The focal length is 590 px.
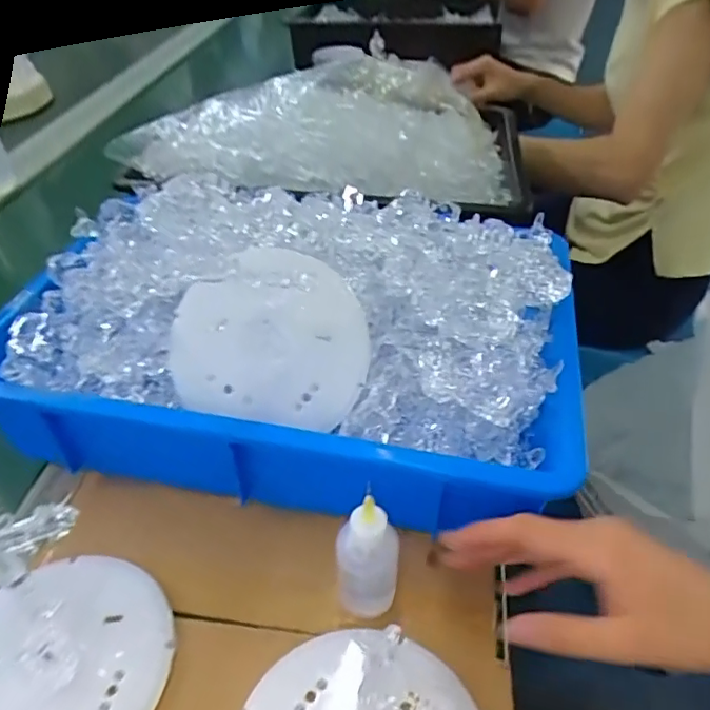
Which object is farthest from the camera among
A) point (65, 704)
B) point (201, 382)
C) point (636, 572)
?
point (201, 382)

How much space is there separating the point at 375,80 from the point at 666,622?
530 mm

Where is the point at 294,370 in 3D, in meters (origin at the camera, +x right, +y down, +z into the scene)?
(-0.039, 0.010, 0.377)

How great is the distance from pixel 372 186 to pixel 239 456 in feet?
1.038

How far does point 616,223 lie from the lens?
34.05 inches

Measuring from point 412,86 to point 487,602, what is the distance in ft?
1.610

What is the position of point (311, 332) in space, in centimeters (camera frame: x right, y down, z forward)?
(-2.8, -1.4, 37.6)

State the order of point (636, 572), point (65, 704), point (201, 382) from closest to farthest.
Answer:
1. point (636, 572)
2. point (65, 704)
3. point (201, 382)

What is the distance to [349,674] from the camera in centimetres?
32.2

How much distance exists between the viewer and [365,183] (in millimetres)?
566

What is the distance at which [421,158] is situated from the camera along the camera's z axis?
23.19 inches

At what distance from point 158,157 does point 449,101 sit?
305mm

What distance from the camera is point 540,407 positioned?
0.403m

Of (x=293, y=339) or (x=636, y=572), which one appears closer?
(x=636, y=572)

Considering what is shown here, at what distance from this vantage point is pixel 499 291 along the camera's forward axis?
40.9 centimetres

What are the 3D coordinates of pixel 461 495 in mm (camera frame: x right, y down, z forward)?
(61, 81, 337)

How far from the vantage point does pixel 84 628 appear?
1.136 feet

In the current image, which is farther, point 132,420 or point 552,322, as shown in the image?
point 552,322

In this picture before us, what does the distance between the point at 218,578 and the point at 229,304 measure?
0.175m

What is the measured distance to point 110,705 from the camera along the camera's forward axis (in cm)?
31.7

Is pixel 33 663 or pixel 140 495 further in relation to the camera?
pixel 140 495

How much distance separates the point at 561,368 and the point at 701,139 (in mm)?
558

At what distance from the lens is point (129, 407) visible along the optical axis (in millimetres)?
366
